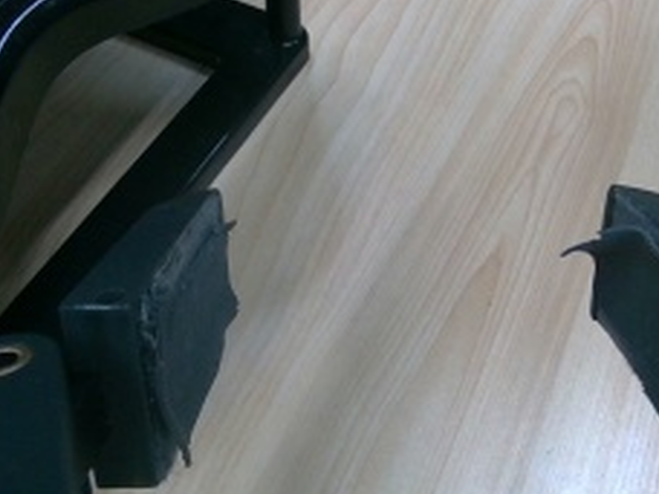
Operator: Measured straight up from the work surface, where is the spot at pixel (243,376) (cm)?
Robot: 0.0 cm
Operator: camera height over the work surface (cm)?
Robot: 22.6 cm
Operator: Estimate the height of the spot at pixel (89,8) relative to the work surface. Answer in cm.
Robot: 10.3 cm
